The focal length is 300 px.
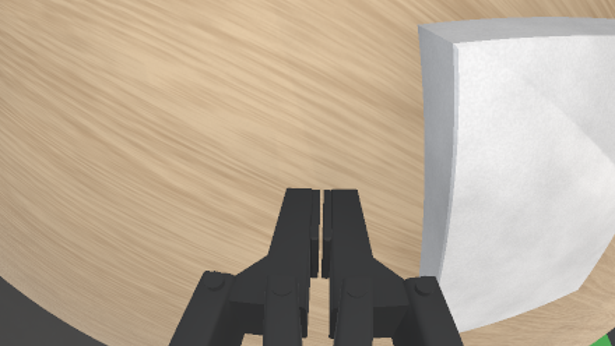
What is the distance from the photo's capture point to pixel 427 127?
8.9 cm

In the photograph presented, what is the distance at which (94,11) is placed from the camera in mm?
72

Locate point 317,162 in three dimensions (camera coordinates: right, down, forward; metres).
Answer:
(0.004, -0.004, 0.104)

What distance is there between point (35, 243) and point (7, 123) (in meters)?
0.117

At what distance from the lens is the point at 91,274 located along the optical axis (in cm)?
17.2

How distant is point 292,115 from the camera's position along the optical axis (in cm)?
9.4

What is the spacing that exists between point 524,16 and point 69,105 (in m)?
0.171

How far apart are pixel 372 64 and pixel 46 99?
5.21 inches

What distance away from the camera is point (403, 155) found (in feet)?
0.331

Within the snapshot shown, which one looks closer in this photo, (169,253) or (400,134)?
(400,134)

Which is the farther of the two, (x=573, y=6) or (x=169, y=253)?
(x=169, y=253)

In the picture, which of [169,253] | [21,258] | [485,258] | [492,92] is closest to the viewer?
[492,92]

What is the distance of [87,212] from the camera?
0.131 meters

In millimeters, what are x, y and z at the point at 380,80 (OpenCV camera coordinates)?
(22, -28, 85)

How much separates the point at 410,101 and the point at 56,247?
23.8 centimetres

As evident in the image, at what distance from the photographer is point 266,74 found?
86 mm

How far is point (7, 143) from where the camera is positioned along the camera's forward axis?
10.7cm
